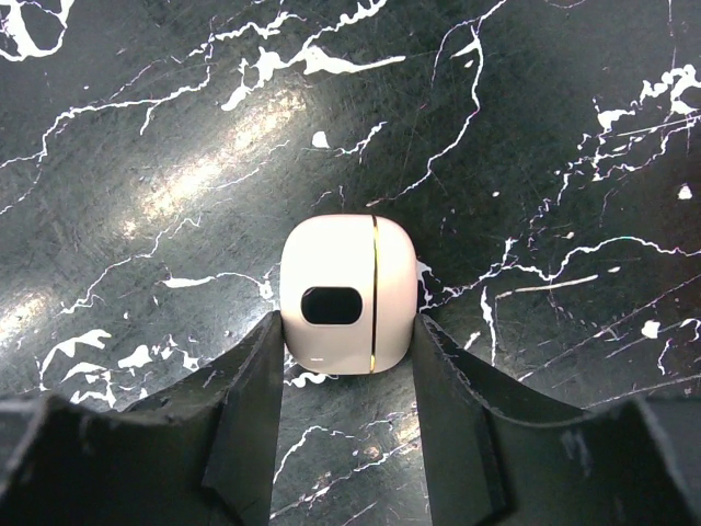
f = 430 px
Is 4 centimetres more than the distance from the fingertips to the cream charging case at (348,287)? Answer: yes
